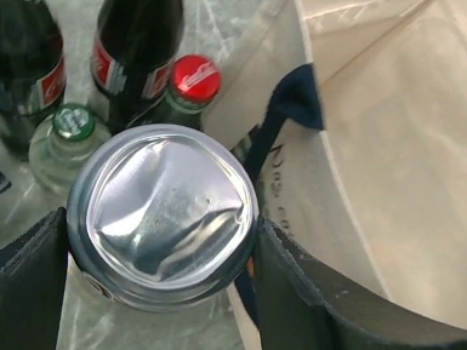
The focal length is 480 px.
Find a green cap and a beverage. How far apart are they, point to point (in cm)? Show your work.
Green cap: at (73, 119), depth ~ 30.8 cm
Beverage: at (138, 39), depth ~ 30.6 cm
Gap across the image ~ 6.7 cm
Depth gap = 30.8 - 30.6 = 0.2 cm
Total distance = sqrt(gap across the image**2 + depth gap**2) = sqrt(6.7**2 + 0.2**2) = 6.7 cm
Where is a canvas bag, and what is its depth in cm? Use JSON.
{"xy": [430, 190], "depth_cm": 38.9}
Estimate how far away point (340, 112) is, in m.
0.46
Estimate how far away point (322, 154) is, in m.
0.25
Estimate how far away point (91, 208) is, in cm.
13.0
